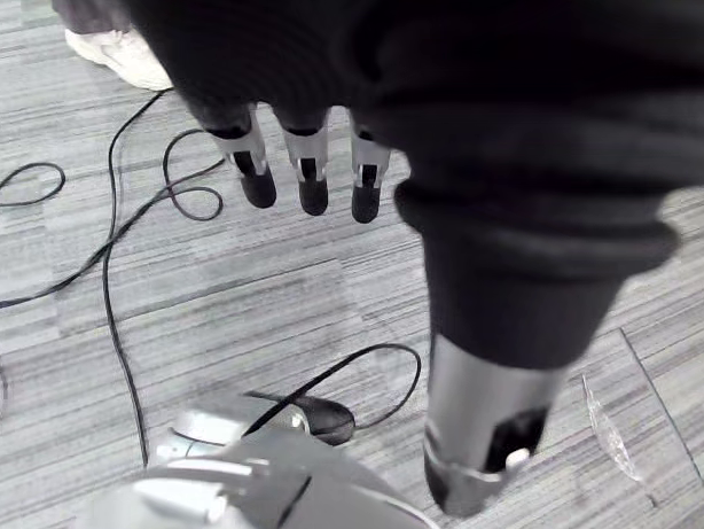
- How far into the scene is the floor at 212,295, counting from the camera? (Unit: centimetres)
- 58.3 cm.
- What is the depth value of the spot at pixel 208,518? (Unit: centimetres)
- 14.2 cm.
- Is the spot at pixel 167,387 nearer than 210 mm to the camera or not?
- No.
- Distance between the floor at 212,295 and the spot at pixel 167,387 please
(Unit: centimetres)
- 15.3 cm.
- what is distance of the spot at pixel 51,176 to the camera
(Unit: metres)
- 0.633 m.
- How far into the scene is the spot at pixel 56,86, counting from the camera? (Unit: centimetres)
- 69.7 cm.
